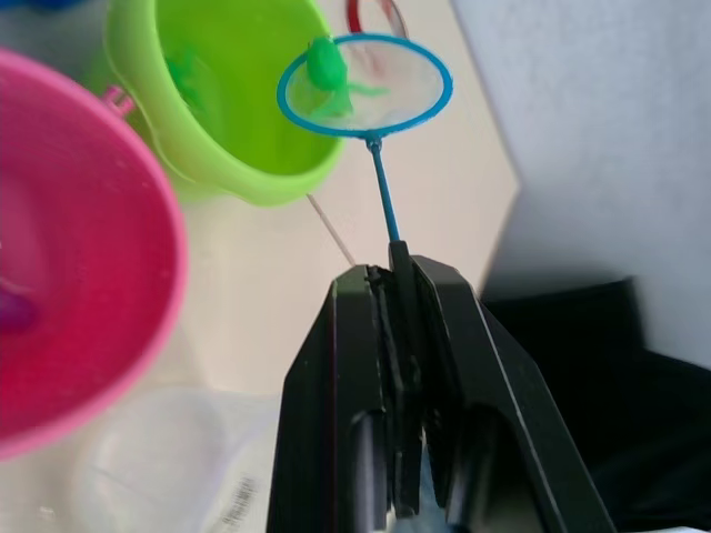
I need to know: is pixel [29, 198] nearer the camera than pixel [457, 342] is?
no

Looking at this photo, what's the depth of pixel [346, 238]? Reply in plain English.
Pixel [346, 238] lies at roughly 370 millimeters from the camera.

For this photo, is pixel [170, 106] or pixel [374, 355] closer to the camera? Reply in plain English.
Weighing pixel [170, 106] against pixel [374, 355] for camera distance, the nearer is pixel [374, 355].

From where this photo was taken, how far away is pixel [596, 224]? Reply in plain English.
Relative to the camera, pixel [596, 224] sits at a depth of 787 millimeters.

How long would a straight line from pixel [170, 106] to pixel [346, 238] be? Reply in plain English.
Measured point to point, pixel [170, 106] and pixel [346, 238] are 218 millimeters apart.

